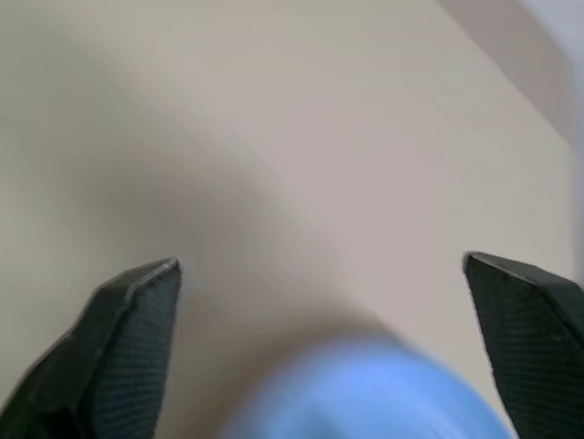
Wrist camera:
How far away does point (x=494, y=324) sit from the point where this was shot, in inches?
About 3.5 inches.
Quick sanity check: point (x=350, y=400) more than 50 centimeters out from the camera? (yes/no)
No.
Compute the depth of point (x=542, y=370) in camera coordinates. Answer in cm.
About 7.4 centimeters.
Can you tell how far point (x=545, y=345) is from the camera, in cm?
About 7.3 centimeters.
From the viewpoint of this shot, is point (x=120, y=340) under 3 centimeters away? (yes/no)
No.
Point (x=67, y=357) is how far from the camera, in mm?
About 61 millimeters.
